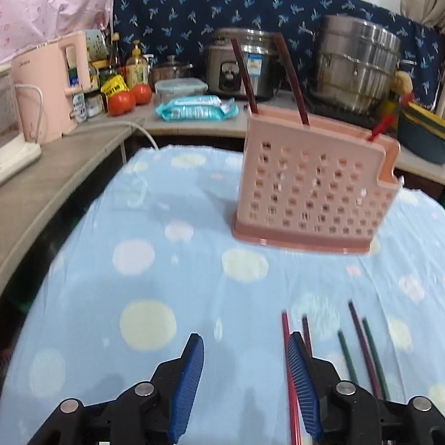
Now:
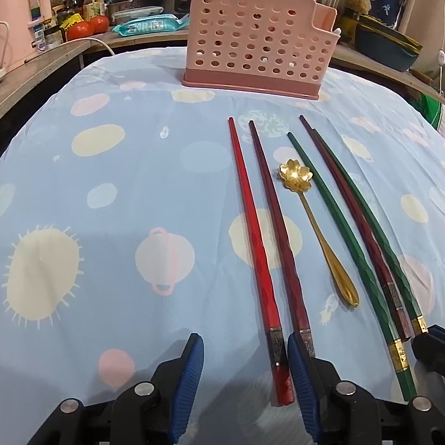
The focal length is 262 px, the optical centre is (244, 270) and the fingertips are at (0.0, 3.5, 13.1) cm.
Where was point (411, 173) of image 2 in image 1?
[444, 350]
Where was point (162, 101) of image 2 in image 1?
[212, 273]
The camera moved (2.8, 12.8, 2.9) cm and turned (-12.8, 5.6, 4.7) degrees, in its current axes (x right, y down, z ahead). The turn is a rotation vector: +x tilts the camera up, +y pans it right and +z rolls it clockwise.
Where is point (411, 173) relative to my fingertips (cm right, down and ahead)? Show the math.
Match in image 1: (444, 350)
Lens distortion: too large to triangulate
Depth ≈ 23.5 cm
Right of the camera ≈ 18.6 cm
Down from the camera ≈ -10.8 cm
Offset = (right, down, depth) − fingertips = (18.6, -10.8, 23.5) − (0.0, 3.5, 13.1) = (18.6, -14.3, 10.4) cm
Between the fingers? no
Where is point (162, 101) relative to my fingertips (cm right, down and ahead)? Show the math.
Match in image 1: (212, 273)
Lens distortion: too large to triangulate
Depth ≈ 22.8 cm
Right of the camera ≈ -8.8 cm
Down from the camera ≈ -18.2 cm
Offset = (right, down, depth) − fingertips = (-8.8, -18.2, 22.8) − (0.0, 3.5, 13.1) = (-8.8, -21.7, 9.7) cm
Between the fingers? no
